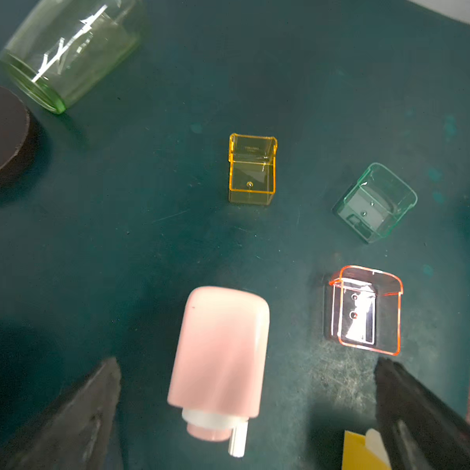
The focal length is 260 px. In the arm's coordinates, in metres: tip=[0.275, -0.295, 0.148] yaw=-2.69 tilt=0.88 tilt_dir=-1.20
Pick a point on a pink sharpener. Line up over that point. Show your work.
Pink sharpener: at (223, 349)
Where the gripper would land: (239, 365)
Error right in the picture ≈ -0.009 m
Error up in the picture ≈ 0.008 m
Picture right, in the arm's axes = (cos(yaw), sin(yaw)) = (cos(-2.69), sin(-2.69)) = (-0.900, -0.436)
Picture up, in the arm's axes = (-sin(yaw), cos(yaw)) = (0.436, -0.900)
Move = error right × picture right + error up × picture up = -0.009 × (-0.900, -0.436) + 0.008 × (0.436, -0.900) = (0.012, -0.003) m
New position = tip + move = (0.275, -0.295) + (0.012, -0.003) = (0.287, -0.298) m
Distance to move = √(0.012² + (-0.003)²) = 0.012 m
Lined up before the move (within 0.02 m)? 0.012 < 0.02, so yes
